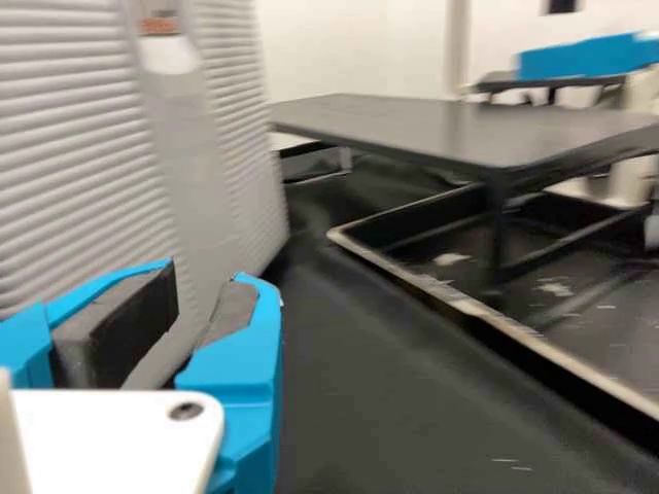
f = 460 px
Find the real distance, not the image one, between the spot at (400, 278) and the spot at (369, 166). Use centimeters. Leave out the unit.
52.4
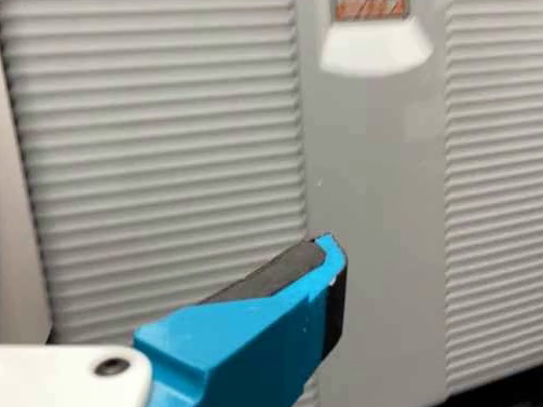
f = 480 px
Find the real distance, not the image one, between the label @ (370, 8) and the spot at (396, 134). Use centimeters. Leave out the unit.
6.3
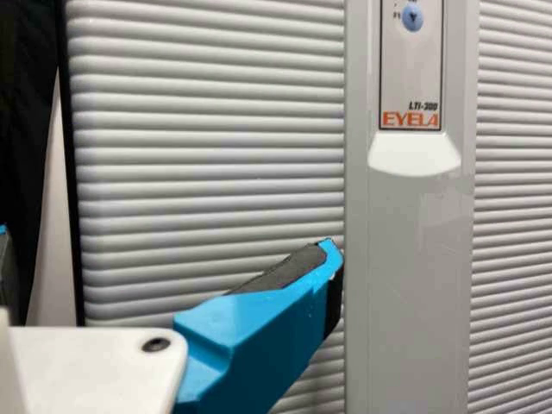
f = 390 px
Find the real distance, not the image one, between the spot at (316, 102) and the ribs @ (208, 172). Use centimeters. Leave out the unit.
6.4
